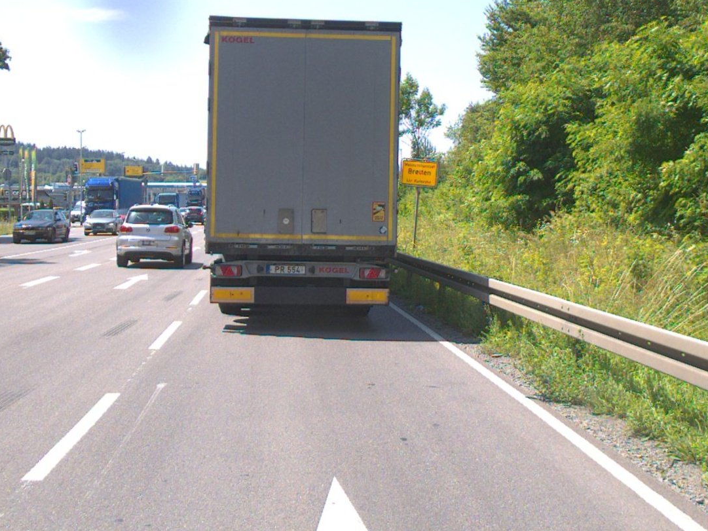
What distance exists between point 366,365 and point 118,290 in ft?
34.8

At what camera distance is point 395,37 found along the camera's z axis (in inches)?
542

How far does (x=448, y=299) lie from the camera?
17.4m

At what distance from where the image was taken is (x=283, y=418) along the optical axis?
8182mm

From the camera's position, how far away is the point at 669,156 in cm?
2051

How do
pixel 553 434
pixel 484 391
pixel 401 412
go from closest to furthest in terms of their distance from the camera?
1. pixel 553 434
2. pixel 401 412
3. pixel 484 391

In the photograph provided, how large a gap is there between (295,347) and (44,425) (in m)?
4.98

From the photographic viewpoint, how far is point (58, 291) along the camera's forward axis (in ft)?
65.1

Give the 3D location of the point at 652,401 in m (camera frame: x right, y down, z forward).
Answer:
(2.22, 0.96, 7.97)

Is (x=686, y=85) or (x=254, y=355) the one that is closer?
(x=254, y=355)

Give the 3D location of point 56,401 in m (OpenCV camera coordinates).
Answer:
(-2.44, 1.06, 8.67)

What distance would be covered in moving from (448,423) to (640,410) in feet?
4.64

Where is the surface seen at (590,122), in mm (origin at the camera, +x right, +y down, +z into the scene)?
(6359, -3685, 28526)

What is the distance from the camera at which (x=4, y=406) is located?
847 cm

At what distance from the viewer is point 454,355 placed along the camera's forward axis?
11991 mm

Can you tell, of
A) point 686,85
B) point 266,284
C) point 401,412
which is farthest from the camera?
point 686,85

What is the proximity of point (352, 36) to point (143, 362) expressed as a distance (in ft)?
17.0

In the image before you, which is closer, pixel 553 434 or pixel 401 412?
pixel 553 434

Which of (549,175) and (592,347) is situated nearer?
(592,347)

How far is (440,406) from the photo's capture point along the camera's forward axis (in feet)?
28.7

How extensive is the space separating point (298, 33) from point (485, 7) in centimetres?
4523

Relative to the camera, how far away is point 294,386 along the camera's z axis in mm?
9578

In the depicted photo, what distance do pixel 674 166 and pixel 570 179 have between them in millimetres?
8342
